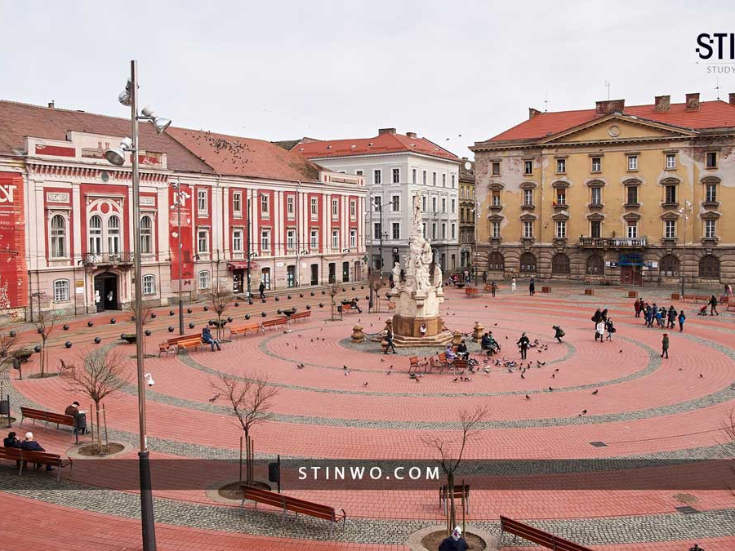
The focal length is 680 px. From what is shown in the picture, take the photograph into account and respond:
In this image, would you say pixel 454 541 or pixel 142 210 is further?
pixel 142 210

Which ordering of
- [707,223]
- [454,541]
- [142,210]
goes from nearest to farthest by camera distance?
[454,541] < [142,210] < [707,223]

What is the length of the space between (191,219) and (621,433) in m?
40.7

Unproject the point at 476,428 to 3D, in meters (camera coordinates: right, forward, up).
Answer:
(3.12, 19.57, -4.40)

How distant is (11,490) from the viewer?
15163mm

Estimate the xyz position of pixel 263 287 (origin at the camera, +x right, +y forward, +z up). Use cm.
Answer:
(-833, 5451, -98)

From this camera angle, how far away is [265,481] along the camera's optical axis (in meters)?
15.6

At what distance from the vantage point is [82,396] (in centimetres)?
2308

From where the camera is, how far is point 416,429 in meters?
19.6

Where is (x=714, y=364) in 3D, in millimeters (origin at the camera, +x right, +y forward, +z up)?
(14411, 28447, -3701)

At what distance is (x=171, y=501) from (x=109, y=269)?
34600 mm

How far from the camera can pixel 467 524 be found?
13.4m

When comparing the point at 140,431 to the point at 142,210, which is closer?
the point at 140,431

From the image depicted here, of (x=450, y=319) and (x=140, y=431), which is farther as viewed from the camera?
(x=450, y=319)

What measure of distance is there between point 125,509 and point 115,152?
24.3ft

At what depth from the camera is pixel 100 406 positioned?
70.3 feet

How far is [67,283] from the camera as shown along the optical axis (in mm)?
43510

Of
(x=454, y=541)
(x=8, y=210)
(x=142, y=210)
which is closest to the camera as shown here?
(x=454, y=541)

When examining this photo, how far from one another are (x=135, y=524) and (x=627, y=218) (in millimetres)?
61778

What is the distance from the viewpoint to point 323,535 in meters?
13.1

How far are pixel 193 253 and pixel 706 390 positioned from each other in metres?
39.1

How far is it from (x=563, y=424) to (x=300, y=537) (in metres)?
9.94

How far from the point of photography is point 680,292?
59227 mm
